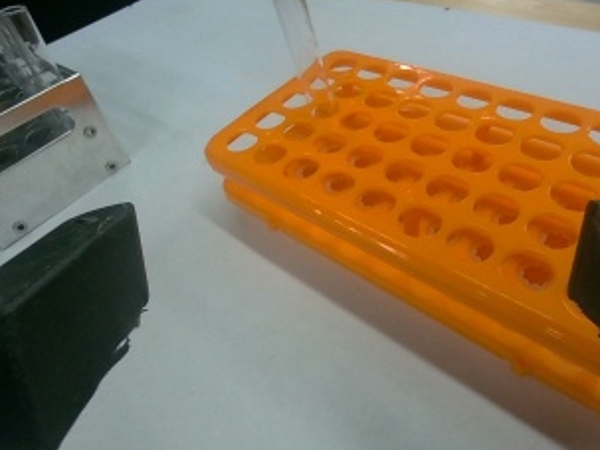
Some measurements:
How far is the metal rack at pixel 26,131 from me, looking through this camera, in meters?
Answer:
0.279 m
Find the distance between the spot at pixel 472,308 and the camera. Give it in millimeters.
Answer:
156 mm
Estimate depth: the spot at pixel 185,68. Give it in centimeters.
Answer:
42.2 cm
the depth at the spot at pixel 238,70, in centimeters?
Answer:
40.0 cm
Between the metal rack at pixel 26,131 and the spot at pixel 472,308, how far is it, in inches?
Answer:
11.1 in
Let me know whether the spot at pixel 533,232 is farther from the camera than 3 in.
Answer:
yes
